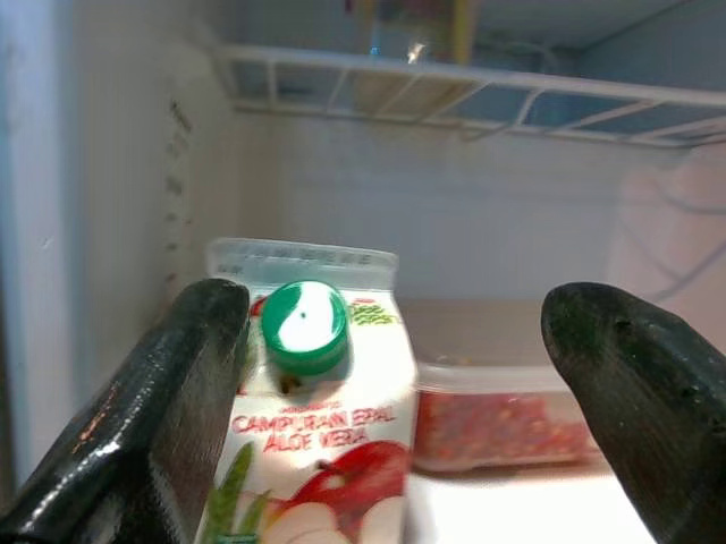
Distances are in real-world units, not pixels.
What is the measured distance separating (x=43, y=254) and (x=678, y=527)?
11.0 centimetres

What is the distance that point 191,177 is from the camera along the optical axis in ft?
0.60

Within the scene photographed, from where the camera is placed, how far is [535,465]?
213 mm

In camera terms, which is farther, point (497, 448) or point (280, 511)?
point (497, 448)

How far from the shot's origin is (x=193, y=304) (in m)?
0.08

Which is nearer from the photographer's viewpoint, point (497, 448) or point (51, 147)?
point (51, 147)

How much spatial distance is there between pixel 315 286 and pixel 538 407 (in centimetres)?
11.4

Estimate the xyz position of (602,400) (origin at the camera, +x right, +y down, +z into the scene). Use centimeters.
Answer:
(4.2, 2.3, 8.0)

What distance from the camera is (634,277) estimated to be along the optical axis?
332mm

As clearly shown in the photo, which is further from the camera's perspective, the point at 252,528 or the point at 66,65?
the point at 252,528

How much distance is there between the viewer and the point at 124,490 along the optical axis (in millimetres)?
55

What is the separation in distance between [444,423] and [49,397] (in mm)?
136

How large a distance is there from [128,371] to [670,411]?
77 mm

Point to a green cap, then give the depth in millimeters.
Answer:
[304,326], 126 millimeters

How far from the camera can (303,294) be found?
131 millimetres

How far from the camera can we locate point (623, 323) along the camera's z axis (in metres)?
0.07

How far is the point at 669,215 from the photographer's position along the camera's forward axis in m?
0.33

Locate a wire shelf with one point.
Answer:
[454,78]

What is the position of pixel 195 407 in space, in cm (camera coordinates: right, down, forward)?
(-2.5, 2.1, 6.8)
